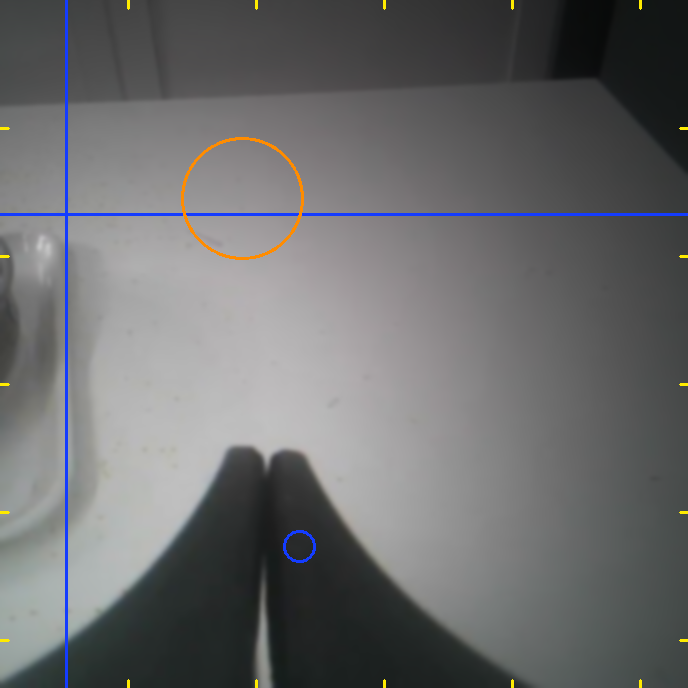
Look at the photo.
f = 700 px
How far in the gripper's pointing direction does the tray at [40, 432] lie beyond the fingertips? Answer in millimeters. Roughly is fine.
Looking down the gripper's axis, the fingertips are behind the tray at [40, 432] by 207 mm.
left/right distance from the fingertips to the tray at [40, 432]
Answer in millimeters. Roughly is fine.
In the left-right direction, the tray at [40, 432] is displaced from the claw by 108 mm to the left.
